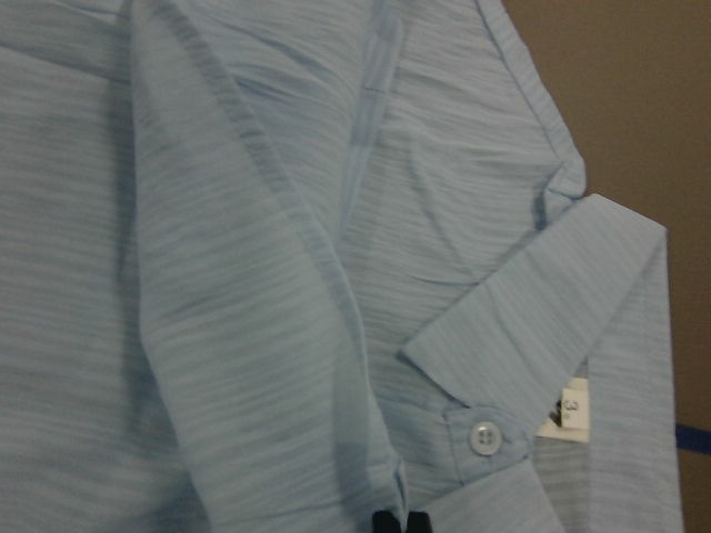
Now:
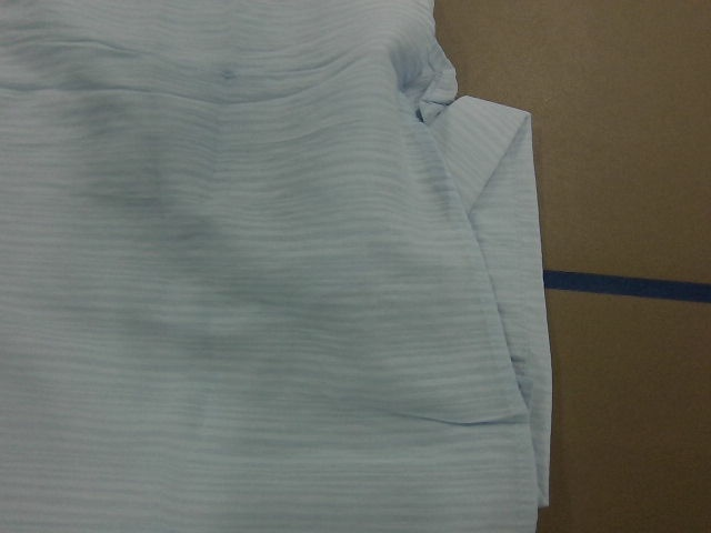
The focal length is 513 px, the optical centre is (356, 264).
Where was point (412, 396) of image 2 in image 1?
out of view
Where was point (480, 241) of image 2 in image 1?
[609, 376]
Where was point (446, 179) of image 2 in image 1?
[572, 289]
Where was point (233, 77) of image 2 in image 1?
[324, 106]
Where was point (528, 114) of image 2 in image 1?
[664, 231]
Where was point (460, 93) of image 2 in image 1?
[590, 190]
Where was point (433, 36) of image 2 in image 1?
[561, 116]
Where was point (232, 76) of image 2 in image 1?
[323, 105]
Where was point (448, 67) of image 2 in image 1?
[576, 156]
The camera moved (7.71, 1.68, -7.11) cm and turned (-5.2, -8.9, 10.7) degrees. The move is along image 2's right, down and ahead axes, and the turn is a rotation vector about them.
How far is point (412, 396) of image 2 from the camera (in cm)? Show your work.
Same point in image 1: out of view, so can't triangulate
Depth: about 25.2 cm
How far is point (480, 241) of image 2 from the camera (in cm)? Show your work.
Same point in image 1: (609, 376)
Lens distortion: small
Without the rotation = (609, 376) rotated by (5.2, 8.9, -10.7) degrees = (727, 276)
Disparity in x = 727 - 480 = 247 px
Pixels from centre = 727 - 356 = 371 px
Depth = (focal length * move right - pixels from centre * move ahead) / disparity = (513 * 7.71 - 371 * (-7.11)) / 247 = (3955.23 - (-2637.81)) / 247 = 6593.04 / 247 = 26.7 cm
